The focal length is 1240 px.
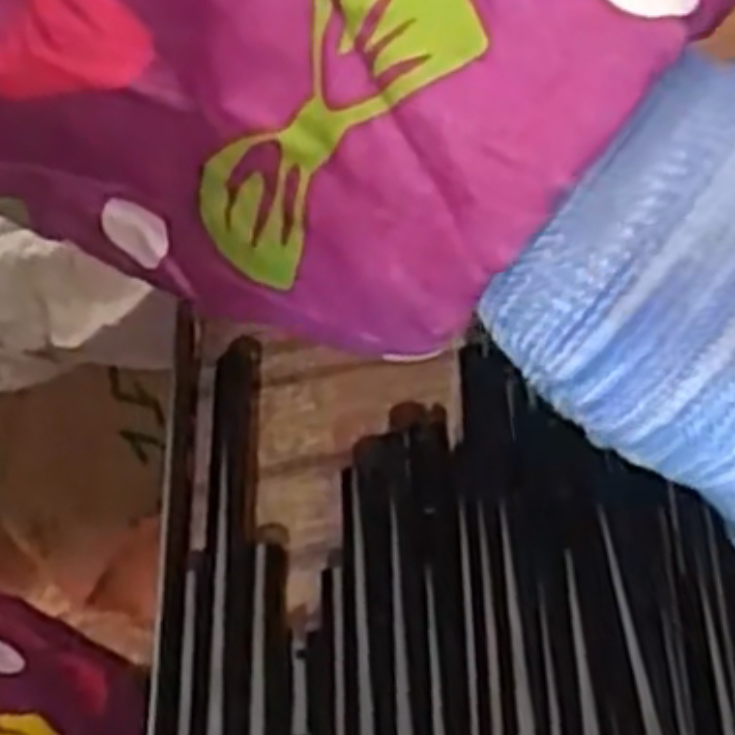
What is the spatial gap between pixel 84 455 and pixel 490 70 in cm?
39.1

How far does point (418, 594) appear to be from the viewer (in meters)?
0.282

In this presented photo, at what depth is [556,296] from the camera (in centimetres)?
18.6

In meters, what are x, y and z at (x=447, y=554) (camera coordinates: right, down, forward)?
(0.018, 0.041, 0.283)

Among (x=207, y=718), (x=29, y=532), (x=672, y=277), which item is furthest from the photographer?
(x=29, y=532)

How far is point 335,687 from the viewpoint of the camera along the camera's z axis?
27.9 cm

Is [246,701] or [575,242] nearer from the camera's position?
[575,242]

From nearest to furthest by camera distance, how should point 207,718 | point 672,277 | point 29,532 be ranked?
point 672,277 < point 207,718 < point 29,532

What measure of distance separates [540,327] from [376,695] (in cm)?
11.9

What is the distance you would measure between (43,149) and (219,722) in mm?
126

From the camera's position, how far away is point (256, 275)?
0.714ft

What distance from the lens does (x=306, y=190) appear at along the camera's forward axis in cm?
19.7

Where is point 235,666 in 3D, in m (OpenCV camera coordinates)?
(-0.028, 0.064, 0.283)

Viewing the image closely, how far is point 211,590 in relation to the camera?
0.295 metres

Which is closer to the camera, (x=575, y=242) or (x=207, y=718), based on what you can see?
(x=575, y=242)

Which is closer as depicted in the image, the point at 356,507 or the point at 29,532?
the point at 356,507

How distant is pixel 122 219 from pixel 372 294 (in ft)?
0.239

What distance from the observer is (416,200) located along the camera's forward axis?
18.4 cm

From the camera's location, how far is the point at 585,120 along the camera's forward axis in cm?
17.4

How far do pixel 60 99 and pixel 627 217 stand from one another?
0.344ft

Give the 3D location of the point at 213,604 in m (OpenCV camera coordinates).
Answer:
(-0.034, 0.053, 0.293)

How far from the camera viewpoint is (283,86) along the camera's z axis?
0.190 metres
